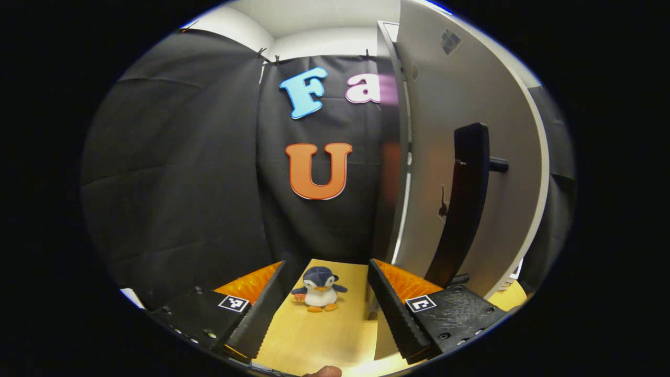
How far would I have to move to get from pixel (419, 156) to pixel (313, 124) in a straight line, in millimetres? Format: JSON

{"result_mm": 624}

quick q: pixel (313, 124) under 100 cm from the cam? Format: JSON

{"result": true}

